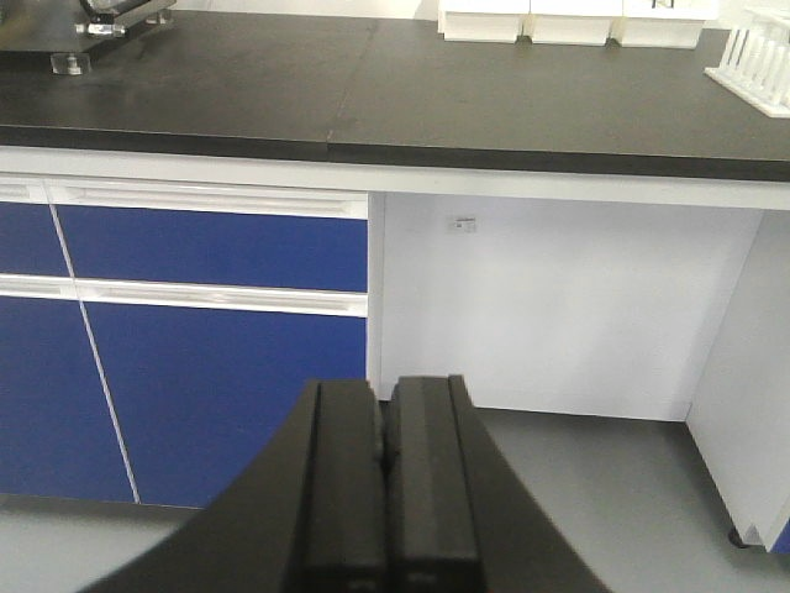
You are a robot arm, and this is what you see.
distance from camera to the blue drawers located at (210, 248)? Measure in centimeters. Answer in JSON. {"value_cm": 78.0}
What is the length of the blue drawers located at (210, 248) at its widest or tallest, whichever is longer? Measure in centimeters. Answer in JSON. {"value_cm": 38.5}
